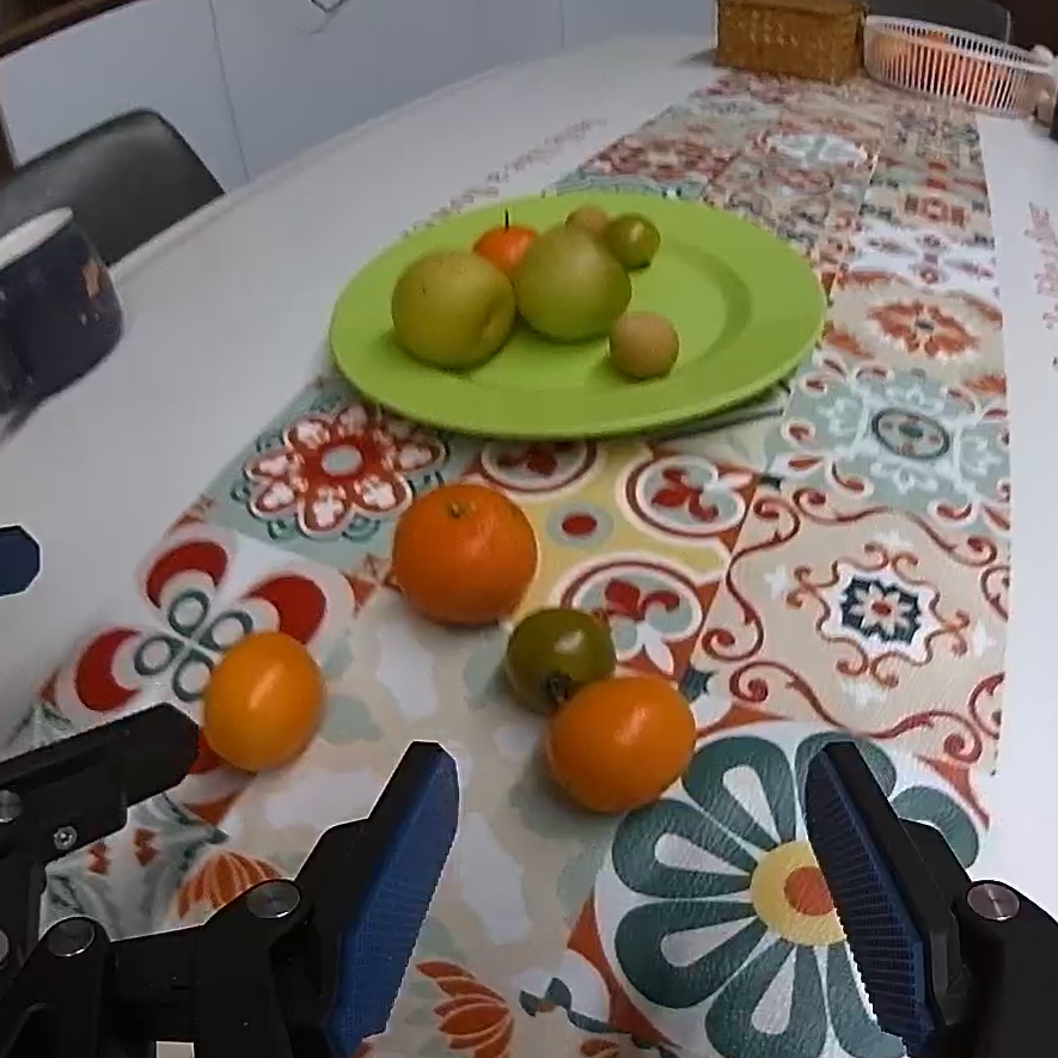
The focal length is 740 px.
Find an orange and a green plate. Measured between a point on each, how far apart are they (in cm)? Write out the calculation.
Orange: at (464, 540), depth ≈ 19.6 cm
Green plate: at (742, 298), depth ≈ 32.2 cm
Gap in the image plane ≈ 15.0 cm
Depth gap = 32.2 - 19.6 = 12.6 cm
Distance = √(gap in the image plane² + depth gap²) = √(15.0² + 12.6²) = 19.6 cm
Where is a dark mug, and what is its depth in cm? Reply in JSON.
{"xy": [46, 315], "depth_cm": 28.8}
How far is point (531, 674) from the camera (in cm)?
18.3
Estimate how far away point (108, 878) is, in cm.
15.6
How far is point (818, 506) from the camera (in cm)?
24.8
